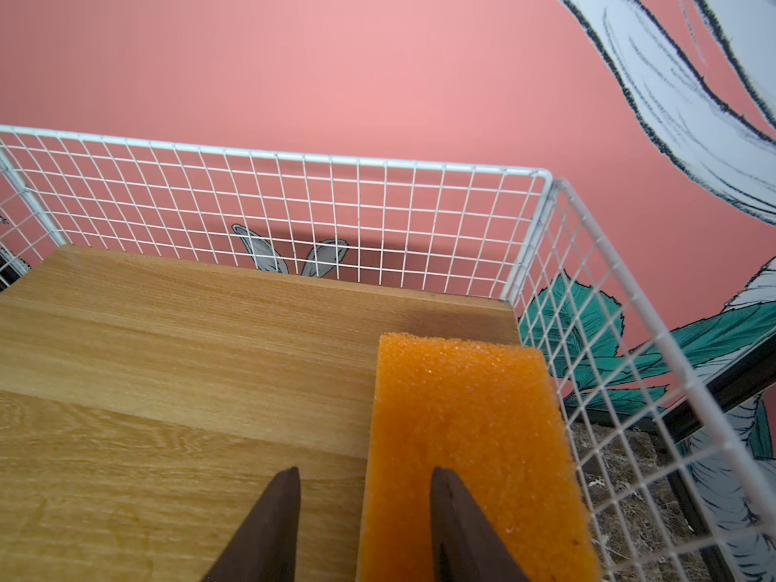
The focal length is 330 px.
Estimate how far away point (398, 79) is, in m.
0.32
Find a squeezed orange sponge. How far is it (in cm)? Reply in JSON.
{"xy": [467, 409], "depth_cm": 11.9}
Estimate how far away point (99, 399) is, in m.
0.14
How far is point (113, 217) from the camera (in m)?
0.48
